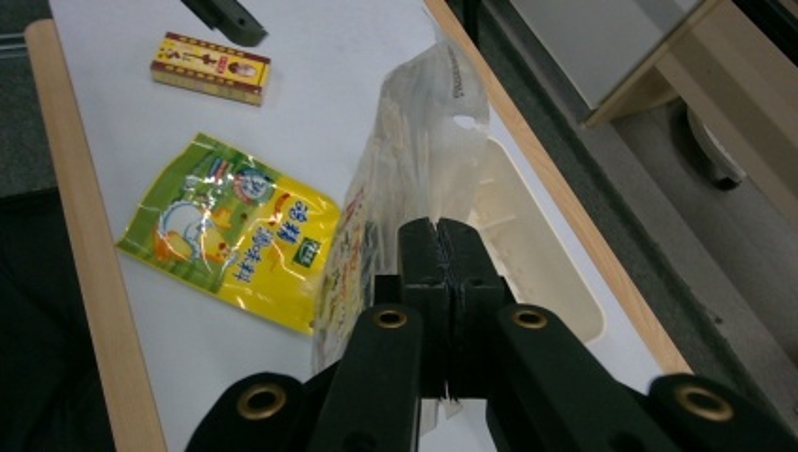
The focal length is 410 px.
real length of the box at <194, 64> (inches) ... 5
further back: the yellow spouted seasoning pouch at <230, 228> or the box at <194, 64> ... box
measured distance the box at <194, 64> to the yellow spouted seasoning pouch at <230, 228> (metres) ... 0.21
